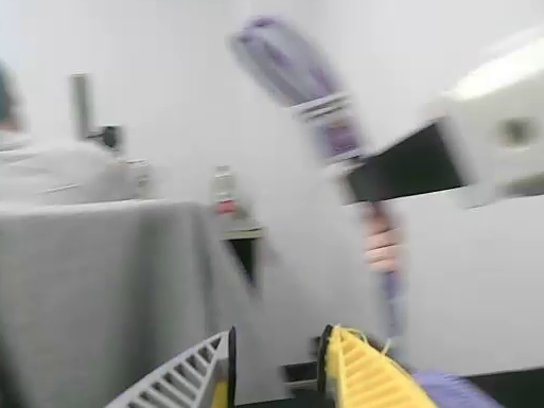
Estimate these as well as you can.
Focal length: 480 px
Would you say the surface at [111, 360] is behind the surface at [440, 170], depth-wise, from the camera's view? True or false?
true

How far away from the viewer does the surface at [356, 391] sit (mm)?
97 millimeters

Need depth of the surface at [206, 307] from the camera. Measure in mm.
641 millimeters

